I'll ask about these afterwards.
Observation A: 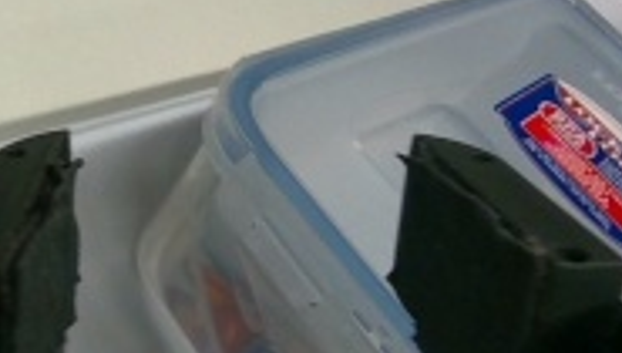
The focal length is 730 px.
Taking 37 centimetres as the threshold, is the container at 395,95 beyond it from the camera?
no
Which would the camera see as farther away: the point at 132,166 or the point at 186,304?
point at 132,166
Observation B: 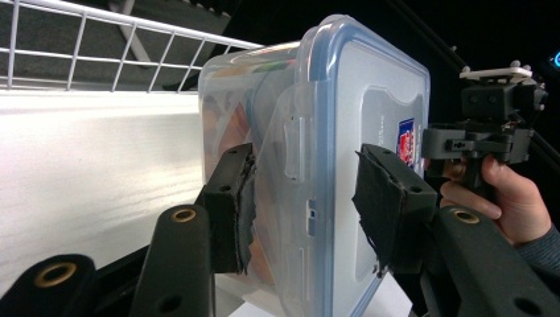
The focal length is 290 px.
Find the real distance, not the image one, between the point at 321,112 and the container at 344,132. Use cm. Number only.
2.6
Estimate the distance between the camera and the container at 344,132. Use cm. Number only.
12.1
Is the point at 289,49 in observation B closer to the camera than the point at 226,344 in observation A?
yes
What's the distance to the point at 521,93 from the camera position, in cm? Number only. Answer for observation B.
25.5
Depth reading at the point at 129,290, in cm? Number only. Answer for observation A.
18.9
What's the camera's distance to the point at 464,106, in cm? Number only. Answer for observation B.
29.4
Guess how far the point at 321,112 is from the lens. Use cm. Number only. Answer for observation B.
9.9
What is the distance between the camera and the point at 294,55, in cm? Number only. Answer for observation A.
17.0
